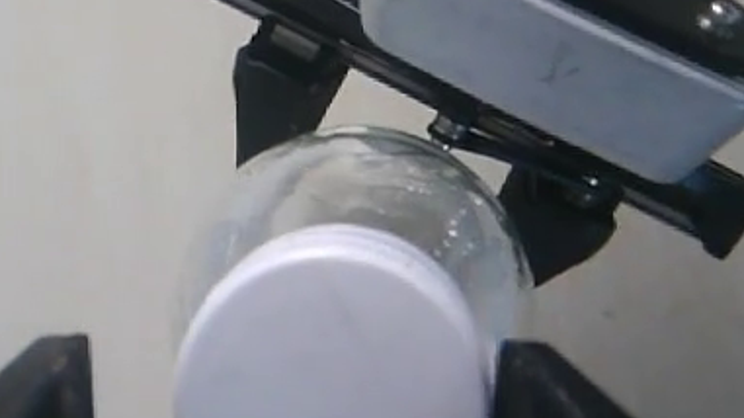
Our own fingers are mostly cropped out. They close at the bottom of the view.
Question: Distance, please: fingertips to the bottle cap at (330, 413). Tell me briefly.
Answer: 0.005 meters.

